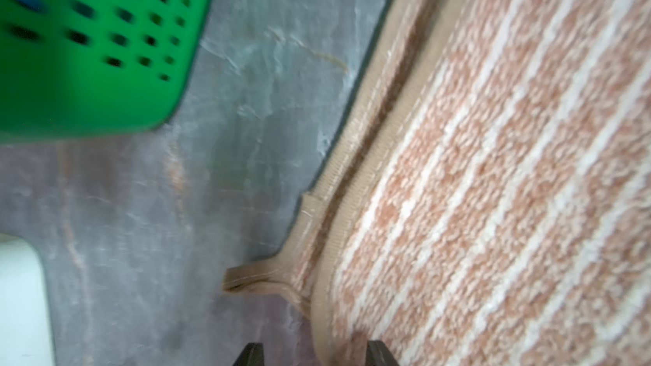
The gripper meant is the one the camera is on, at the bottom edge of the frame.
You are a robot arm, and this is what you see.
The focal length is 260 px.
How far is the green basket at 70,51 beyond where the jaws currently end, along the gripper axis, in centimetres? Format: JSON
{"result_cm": 2.9}
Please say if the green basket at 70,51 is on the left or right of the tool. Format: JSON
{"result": "left"}
